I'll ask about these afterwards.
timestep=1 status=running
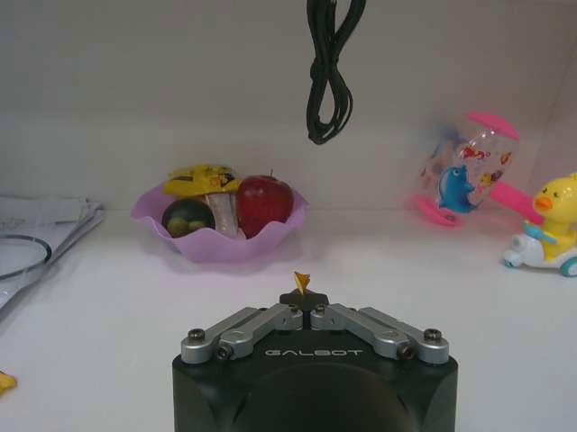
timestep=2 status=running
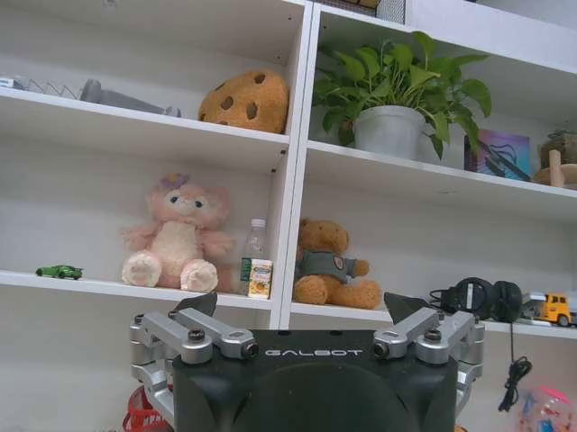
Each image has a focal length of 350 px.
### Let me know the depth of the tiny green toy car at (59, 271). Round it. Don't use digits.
Sixty-three centimetres

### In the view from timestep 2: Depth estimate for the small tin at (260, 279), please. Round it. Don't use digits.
Seventy-two centimetres

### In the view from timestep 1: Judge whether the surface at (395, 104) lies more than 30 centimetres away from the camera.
Yes

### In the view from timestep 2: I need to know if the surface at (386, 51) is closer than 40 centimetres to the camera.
No

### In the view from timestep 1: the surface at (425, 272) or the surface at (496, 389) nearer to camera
The surface at (496, 389)

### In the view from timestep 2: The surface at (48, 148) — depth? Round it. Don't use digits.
Eighty-eight centimetres

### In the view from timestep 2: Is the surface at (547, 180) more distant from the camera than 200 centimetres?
No

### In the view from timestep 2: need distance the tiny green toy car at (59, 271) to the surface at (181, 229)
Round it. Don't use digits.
Twenty-five centimetres

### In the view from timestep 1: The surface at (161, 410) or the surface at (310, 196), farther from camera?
The surface at (310, 196)

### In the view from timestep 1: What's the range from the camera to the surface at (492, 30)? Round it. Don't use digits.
Fifty-one centimetres

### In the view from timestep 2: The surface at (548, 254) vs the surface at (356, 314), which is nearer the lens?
The surface at (356, 314)

